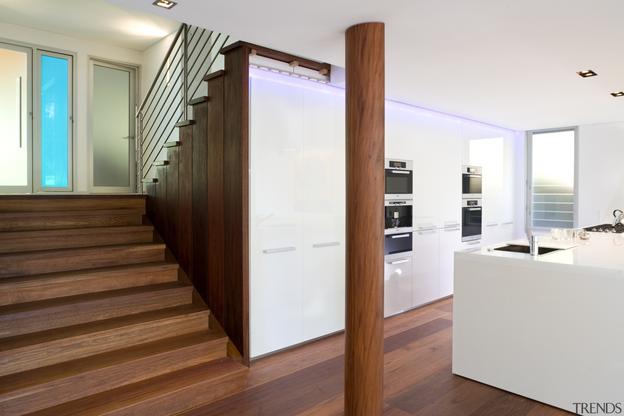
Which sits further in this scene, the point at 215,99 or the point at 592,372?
the point at 215,99

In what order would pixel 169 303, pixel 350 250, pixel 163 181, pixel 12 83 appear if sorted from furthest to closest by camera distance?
1. pixel 12 83
2. pixel 163 181
3. pixel 169 303
4. pixel 350 250

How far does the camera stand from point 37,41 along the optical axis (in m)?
5.54

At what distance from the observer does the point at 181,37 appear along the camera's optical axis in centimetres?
532

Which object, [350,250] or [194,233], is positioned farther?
[194,233]

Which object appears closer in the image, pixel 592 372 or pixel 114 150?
pixel 592 372

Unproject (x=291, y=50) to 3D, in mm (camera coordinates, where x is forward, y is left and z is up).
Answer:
(2701, 135, 1031)

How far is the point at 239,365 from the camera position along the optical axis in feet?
9.35

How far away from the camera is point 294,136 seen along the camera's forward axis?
130 inches

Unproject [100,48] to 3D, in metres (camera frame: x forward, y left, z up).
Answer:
(6.07, 3.11, 2.35)

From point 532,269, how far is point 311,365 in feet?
5.55

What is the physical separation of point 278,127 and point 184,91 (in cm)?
133

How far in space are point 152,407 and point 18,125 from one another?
189 inches

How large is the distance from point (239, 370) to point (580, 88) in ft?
12.0

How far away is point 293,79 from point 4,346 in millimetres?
2609

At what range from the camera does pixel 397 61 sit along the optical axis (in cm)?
292

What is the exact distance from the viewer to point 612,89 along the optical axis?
3664mm

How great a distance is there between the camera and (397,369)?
10.1ft

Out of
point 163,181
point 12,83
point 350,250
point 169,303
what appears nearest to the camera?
point 350,250

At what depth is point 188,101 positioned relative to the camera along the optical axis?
3684 mm

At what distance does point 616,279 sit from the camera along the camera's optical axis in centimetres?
238

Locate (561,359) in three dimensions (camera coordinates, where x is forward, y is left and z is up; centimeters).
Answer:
(256, -155, -94)

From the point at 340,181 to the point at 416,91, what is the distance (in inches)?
43.1
